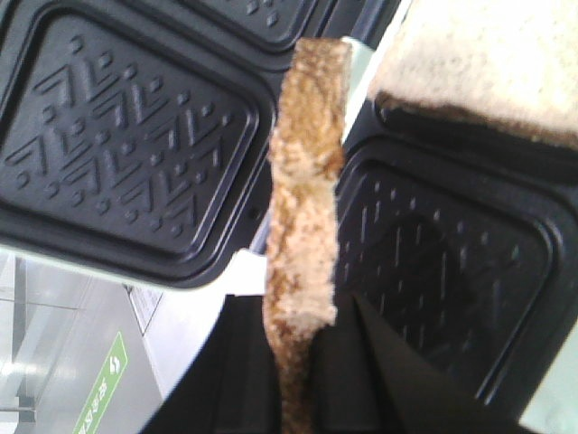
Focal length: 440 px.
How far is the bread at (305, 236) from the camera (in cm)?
9.2
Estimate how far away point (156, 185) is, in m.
0.23
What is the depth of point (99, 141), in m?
0.21
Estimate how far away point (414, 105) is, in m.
0.20
